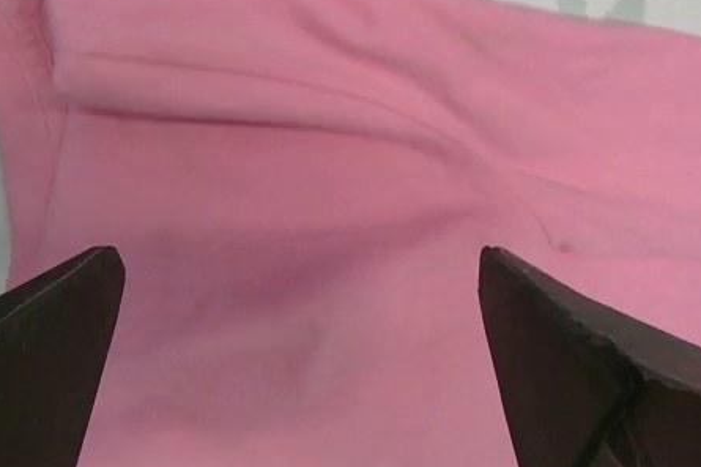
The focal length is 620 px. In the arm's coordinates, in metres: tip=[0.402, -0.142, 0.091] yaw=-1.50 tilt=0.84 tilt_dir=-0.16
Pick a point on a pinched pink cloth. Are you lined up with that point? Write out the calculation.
Pinched pink cloth: pixel (298, 133)
Spot straight below the gripper: (250, 215)
Gap right in the image ≈ 0.018 m
Gap up in the image ≈ 0.031 m
Image right, in the arm's axes = (cos(yaw), sin(yaw)) = (cos(-1.50), sin(-1.50)) = (0.071, -0.997)
Image up, in the arm's axes = (-sin(yaw), cos(yaw)) = (0.997, 0.071)
Move = gap right × image right + gap up × image up = 0.018 × (0.071, -0.997) + 0.031 × (0.997, 0.071) = (0.032, -0.016) m
Goal = tip + move = (0.402, -0.142) + (0.032, -0.016) = (0.434, -0.158) m
Length of the move = √(0.032² + (-0.016)²) = 0.036 m
Lined up (within 0.02 m)? 0.036 ≥ 0.02, so no
